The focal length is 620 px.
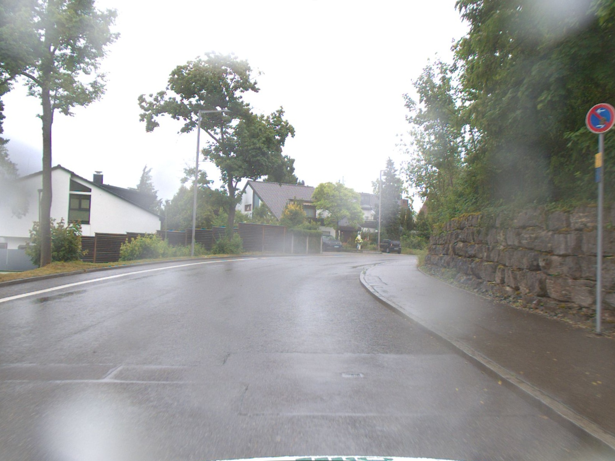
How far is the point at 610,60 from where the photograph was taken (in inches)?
421

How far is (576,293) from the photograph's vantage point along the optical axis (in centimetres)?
1072

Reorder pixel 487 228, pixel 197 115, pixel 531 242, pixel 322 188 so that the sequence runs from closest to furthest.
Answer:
pixel 531 242 → pixel 487 228 → pixel 197 115 → pixel 322 188

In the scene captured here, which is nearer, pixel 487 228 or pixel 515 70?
pixel 515 70

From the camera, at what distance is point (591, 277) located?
33.7 ft

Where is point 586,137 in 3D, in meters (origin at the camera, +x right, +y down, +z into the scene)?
(4.49, -1.42, 9.94)

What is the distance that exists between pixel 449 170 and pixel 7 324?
2077 cm

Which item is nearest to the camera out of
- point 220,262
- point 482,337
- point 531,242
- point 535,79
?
point 482,337

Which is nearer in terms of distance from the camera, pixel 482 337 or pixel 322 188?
pixel 482 337

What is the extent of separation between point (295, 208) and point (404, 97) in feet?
106

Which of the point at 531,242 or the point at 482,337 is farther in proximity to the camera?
the point at 531,242

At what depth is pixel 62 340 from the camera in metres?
8.59

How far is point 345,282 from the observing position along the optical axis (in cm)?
1926

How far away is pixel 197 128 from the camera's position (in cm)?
4094

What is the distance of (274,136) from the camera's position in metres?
40.4

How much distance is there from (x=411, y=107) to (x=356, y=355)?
2098 cm

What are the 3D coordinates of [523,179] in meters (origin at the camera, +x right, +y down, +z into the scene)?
(5.61, -1.25, 16.05)

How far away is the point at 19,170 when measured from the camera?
102 feet

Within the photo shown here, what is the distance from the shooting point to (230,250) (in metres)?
39.5

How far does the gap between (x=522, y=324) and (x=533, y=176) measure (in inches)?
251

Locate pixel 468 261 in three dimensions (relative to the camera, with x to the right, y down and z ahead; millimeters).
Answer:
(4630, 854, 17826)

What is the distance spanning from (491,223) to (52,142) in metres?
14.9

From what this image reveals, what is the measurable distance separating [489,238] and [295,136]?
27.7m
